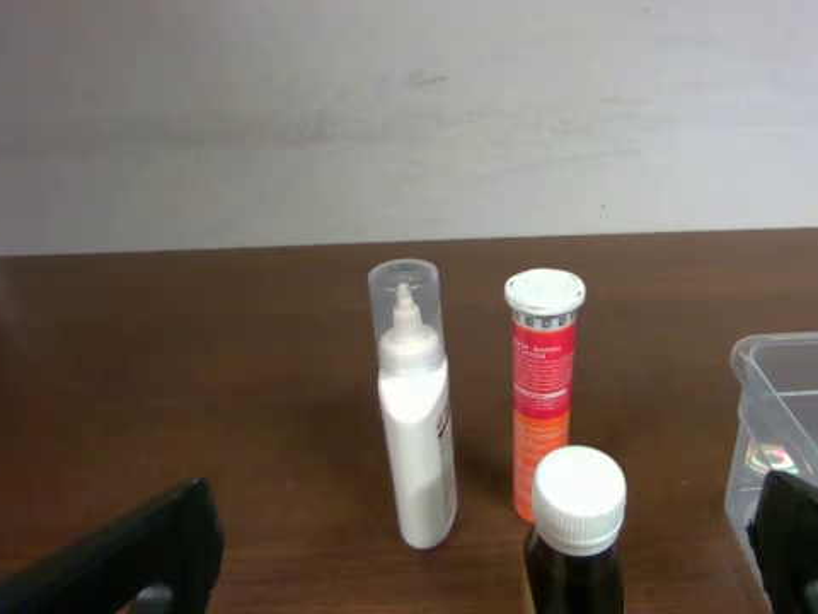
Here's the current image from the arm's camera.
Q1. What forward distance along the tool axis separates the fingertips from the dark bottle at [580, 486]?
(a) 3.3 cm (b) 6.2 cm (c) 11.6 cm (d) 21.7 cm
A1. (b) 6.2 cm

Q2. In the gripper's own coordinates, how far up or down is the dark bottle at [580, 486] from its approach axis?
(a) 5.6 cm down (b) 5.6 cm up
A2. (a) 5.6 cm down

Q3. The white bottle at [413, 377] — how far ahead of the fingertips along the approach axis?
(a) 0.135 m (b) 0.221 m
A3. (a) 0.135 m

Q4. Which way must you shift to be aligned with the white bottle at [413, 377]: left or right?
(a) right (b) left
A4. (b) left

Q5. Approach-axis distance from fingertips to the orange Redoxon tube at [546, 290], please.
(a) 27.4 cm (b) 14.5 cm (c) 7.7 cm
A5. (b) 14.5 cm

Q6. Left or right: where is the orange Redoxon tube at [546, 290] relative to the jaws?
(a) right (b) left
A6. (a) right

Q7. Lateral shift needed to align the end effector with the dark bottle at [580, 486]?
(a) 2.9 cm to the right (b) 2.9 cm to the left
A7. (a) 2.9 cm to the right

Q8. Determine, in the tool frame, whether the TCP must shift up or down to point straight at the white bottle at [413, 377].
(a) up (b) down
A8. (b) down

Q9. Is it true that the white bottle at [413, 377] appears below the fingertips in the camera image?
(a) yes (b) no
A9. (b) no

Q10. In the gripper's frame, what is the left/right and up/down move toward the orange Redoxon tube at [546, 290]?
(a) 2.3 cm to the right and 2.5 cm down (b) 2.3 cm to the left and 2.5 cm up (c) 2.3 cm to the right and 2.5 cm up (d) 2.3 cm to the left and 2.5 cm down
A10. (a) 2.3 cm to the right and 2.5 cm down

